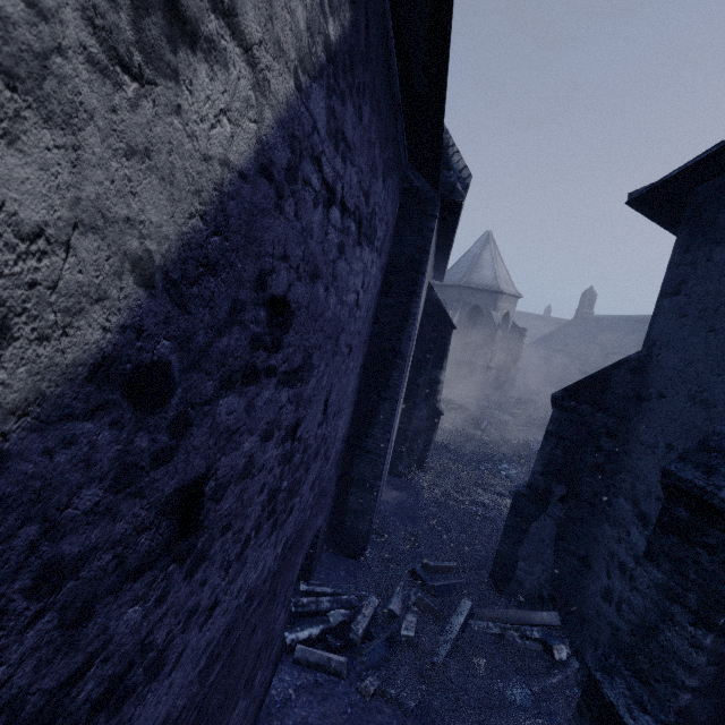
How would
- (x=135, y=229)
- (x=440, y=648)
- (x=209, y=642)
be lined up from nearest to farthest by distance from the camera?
1. (x=135, y=229)
2. (x=209, y=642)
3. (x=440, y=648)

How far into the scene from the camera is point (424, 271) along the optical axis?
6254 millimetres

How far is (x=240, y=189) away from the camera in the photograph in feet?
4.82

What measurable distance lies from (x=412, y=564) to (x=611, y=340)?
3706cm

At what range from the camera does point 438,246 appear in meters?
10.0

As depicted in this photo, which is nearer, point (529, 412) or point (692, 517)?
point (692, 517)

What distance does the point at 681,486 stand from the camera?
113 inches

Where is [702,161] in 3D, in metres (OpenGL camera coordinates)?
(3.85, 2.27, -4.10)

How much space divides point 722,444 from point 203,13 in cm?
418

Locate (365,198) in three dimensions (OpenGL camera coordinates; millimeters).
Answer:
(28, 1624, -3596)

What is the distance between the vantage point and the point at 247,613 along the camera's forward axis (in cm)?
272

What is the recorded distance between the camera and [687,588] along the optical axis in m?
2.76

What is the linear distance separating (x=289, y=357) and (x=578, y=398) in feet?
16.9

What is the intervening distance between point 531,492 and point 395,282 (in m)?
4.29

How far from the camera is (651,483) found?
15.3ft

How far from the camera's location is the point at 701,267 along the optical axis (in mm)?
4605

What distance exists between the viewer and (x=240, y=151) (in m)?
1.41

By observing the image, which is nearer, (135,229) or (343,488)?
(135,229)

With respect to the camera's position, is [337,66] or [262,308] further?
[337,66]

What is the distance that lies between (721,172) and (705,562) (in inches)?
184

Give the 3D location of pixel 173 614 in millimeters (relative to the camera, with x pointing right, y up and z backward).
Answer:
(-865, -1156, -1662)

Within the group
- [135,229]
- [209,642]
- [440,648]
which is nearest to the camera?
[135,229]

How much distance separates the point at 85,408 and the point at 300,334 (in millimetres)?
1648
